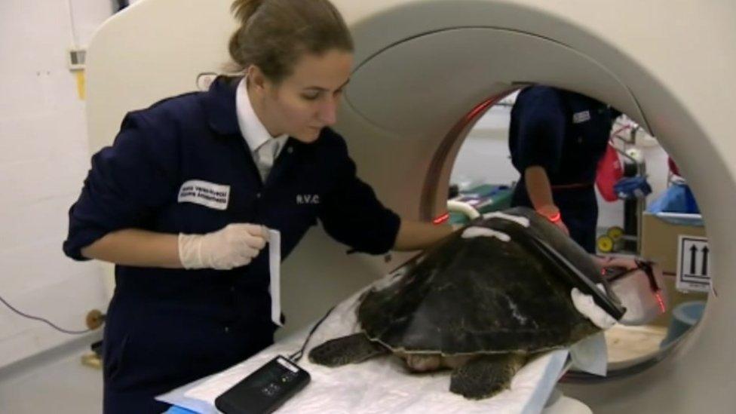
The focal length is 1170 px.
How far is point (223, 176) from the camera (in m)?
2.26
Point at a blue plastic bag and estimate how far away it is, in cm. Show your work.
Position in the image: (676, 200)
Opposite edges: (649, 204), (694, 198)
Size in the image = sqrt((694 - 649)^2 + (204 - 198)^2) = 45 px
Actual size: about 15.6 cm
Depth = focal length * actual size / size in the image = 1170 * 15.6 / 45 = 405.6 cm
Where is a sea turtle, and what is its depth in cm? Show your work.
Position in the image: (479, 305)
Opposite edges: (311, 359), (596, 266)
Size in the image = sqrt((596 - 311)^2 + (359 - 266)^2) = 300 px
Actual size: about 57.3 cm
Depth = focal length * actual size / size in the image = 1170 * 57.3 / 300 = 223.5 cm
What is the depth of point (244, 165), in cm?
227.1
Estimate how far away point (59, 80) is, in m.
4.20
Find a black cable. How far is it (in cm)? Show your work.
Position in the image: (307, 339)
Opposite edges: (292, 361), (332, 306)
Size in the image = sqrt((332 - 292)^2 + (361 - 306)^2) = 68 px
Actual size: about 13.4 cm
Depth = focal length * actual size / size in the image = 1170 * 13.4 / 68 = 230.6 cm
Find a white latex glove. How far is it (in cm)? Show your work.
Position in the image: (222, 246)
Opposite edges: (179, 256), (268, 236)
Size in the image = sqrt((268 - 179)^2 + (256 - 236)^2) = 91 px
Actual size: about 17.0 cm
Depth = focal length * actual size / size in the image = 1170 * 17.0 / 91 = 218.6 cm
